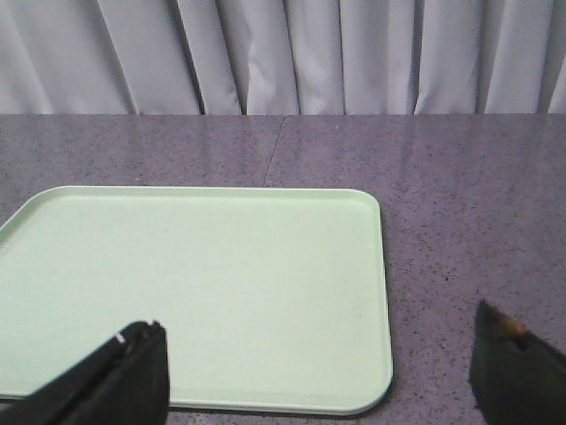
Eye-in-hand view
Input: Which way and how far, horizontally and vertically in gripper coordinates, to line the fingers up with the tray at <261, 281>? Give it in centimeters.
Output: 4.4 to the left, 12.3 down
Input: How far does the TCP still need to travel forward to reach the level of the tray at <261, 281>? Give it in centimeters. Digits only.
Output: 27.1
